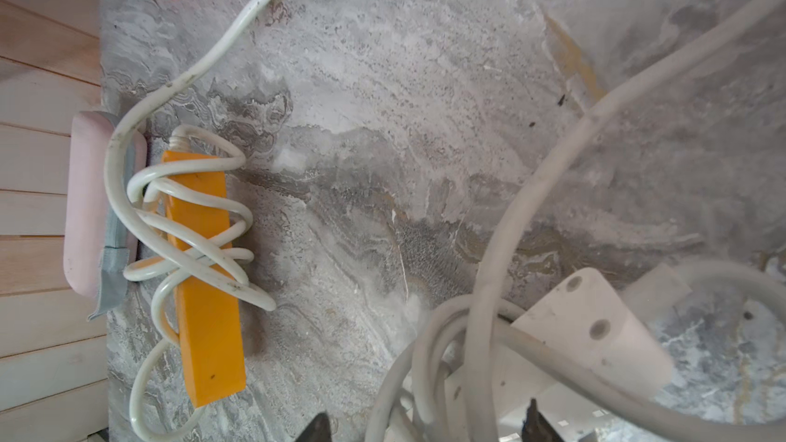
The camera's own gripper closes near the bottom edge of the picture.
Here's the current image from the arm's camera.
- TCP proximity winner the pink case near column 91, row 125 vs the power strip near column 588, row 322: The power strip
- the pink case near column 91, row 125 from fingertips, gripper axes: Left 0.315 m, up 0.057 m, forward 0.242 m
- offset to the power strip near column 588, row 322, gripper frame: Right 0.053 m, up 0.021 m, forward 0.023 m
